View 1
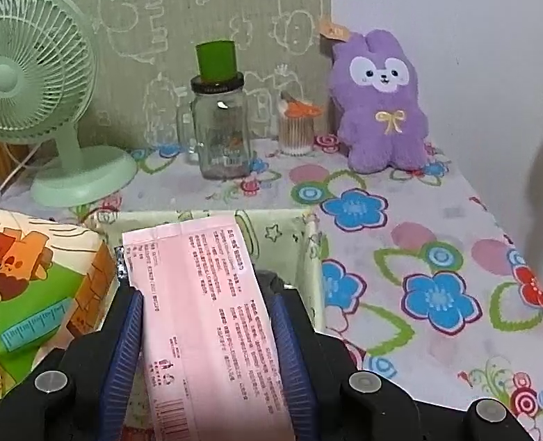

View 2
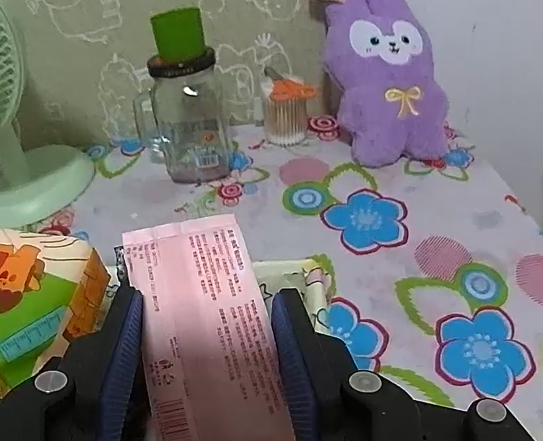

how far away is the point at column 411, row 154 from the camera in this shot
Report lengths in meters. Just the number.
0.473
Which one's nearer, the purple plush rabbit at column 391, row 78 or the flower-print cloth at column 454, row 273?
flower-print cloth
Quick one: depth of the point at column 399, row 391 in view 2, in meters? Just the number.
0.080
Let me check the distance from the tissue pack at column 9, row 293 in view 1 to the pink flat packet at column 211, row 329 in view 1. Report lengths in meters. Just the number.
0.062
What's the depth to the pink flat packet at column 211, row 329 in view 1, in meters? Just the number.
0.116
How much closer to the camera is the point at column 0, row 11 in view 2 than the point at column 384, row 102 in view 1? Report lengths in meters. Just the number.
0.287
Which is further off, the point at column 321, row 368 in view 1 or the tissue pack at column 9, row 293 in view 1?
tissue pack at column 9, row 293 in view 1
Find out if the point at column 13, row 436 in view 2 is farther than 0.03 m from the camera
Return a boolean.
true
